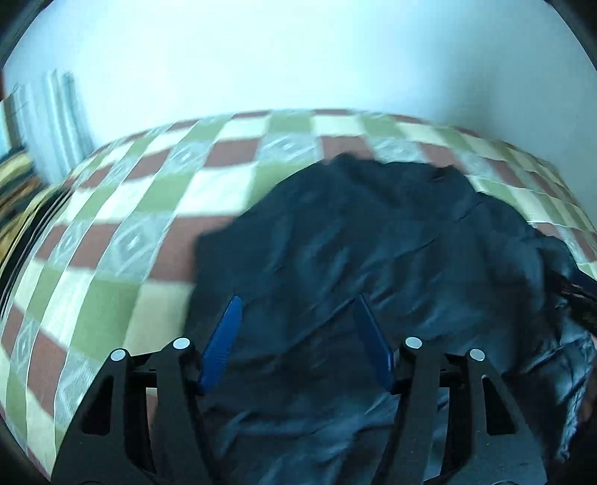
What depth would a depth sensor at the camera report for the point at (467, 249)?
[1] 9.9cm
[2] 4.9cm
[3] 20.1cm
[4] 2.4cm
[3]
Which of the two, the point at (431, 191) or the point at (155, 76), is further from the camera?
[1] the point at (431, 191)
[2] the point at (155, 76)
[2]
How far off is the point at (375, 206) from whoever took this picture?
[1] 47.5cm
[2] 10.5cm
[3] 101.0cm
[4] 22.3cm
[4]
